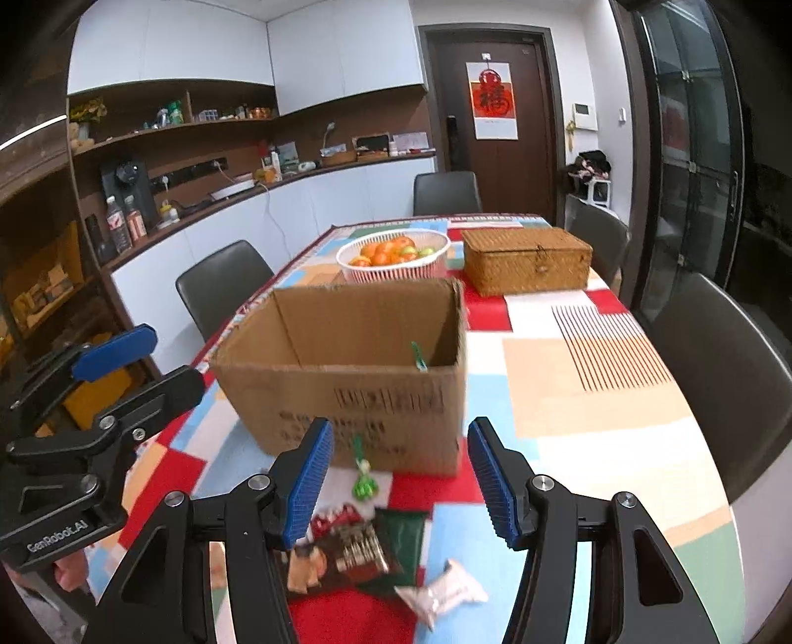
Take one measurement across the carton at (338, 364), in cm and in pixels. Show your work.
Actual span ~ 20.1 cm
Edge pixels: (337, 465), (339, 283)
Span in pixels = sqrt((339 - 337)**2 + (465 - 283)**2) = 182 px
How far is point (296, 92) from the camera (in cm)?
146.1
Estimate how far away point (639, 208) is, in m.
1.264
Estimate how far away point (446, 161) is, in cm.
199.4
